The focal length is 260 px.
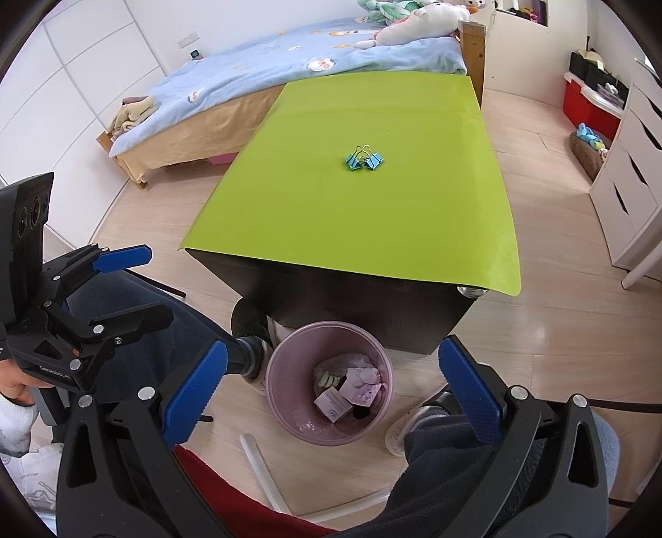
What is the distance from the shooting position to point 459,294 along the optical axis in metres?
0.23

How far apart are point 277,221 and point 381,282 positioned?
150 mm

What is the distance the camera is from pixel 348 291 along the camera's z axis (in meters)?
0.31

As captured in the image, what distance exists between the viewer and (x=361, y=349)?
0.50m

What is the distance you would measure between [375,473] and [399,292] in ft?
1.54

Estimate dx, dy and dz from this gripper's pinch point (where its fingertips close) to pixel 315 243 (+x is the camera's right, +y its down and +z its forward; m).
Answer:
(-0.017, -0.064, 0.154)

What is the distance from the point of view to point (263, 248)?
0.977 feet

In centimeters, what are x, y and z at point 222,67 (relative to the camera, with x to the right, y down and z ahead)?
(-62.8, -116.7, 103.4)

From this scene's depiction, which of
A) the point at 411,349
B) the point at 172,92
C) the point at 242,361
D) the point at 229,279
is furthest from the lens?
the point at 172,92

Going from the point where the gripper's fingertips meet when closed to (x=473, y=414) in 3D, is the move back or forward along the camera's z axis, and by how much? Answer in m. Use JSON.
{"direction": "back", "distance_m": 0.059}

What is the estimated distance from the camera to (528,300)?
0.53m

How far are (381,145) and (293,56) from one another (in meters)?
0.76

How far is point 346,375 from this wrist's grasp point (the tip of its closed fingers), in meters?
0.45

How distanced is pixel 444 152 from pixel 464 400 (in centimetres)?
33.9

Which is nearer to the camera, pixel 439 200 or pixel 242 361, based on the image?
pixel 439 200

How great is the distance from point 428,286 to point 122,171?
2.33m

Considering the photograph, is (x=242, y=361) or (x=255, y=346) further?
(x=255, y=346)

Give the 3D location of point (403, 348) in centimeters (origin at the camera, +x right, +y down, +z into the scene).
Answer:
(16.6, 18.2, 54.4)

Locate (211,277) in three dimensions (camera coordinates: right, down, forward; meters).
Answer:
(-0.413, 0.034, 0.816)

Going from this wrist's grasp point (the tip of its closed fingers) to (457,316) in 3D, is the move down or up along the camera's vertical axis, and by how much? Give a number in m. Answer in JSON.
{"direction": "down", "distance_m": 0.025}

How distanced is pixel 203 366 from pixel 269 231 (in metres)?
0.24

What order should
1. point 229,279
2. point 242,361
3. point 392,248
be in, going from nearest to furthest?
point 392,248, point 229,279, point 242,361

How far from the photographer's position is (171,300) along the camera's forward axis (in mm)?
312

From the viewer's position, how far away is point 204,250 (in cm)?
32.4

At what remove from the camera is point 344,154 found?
351mm

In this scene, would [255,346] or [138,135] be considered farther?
[138,135]

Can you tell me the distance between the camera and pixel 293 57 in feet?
2.35
